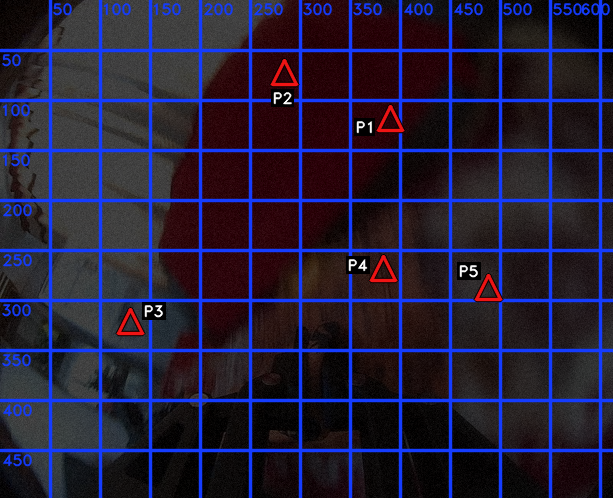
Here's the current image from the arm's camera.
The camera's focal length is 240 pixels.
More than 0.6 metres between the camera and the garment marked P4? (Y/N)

N.

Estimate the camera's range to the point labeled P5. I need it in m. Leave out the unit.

0.177

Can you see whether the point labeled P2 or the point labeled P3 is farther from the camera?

point labeled P3

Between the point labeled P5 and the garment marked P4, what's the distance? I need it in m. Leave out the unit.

0.147

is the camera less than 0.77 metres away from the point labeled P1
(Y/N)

Y.

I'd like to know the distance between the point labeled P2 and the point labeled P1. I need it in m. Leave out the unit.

0.236

